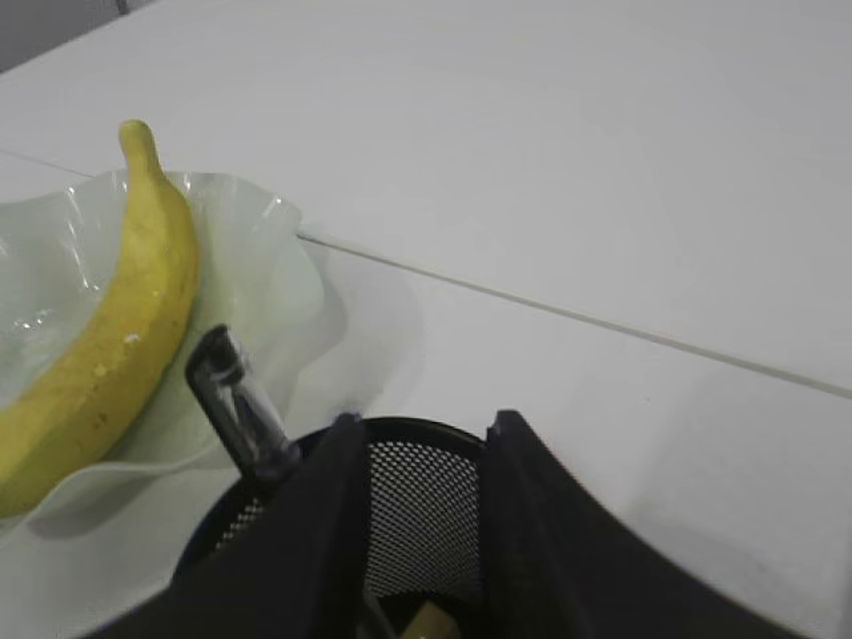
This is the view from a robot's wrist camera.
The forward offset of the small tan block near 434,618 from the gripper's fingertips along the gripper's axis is 46 mm.
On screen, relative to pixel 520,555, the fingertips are higher.
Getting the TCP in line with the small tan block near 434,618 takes 4 mm right and 104 mm down.
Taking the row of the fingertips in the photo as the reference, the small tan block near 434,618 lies below it.
